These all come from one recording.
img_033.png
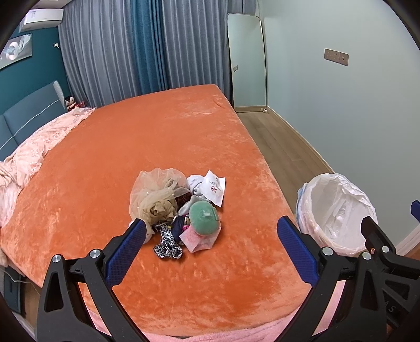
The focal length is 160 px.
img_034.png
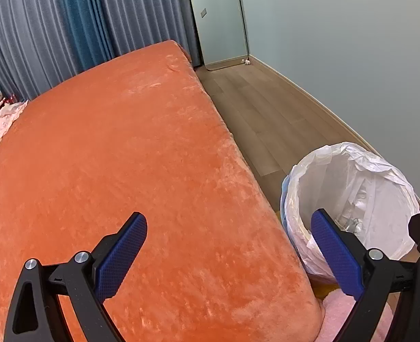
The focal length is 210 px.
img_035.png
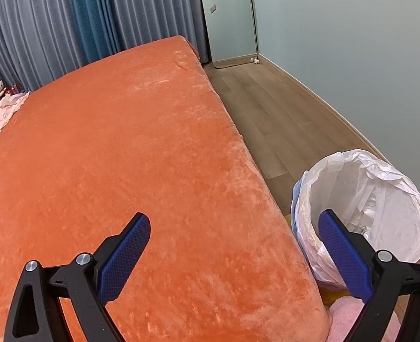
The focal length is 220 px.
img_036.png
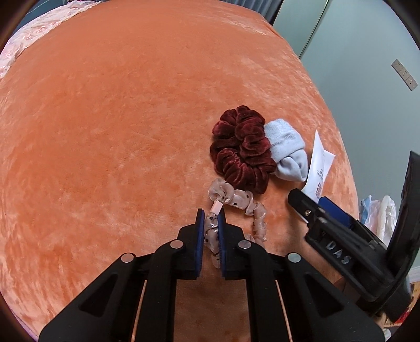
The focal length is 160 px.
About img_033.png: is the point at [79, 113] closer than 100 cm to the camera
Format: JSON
{"result": false}
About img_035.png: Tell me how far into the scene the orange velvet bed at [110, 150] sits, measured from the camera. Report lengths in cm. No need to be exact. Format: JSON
{"result_cm": 54}
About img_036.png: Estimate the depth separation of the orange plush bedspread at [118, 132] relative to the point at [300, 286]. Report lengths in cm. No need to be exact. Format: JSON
{"result_cm": 11}
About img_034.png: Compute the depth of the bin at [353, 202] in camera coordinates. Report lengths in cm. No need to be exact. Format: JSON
{"result_cm": 40}
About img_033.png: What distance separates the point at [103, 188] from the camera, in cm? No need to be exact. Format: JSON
{"result_cm": 48}
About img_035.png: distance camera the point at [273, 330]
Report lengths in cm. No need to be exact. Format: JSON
{"result_cm": 22}
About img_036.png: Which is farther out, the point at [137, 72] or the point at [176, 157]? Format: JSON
{"result": "point at [137, 72]"}
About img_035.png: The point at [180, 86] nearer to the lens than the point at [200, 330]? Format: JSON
{"result": false}
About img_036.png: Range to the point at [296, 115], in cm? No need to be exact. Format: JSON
{"result_cm": 23}
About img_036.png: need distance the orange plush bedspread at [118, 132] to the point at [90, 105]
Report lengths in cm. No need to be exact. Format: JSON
{"result_cm": 7}
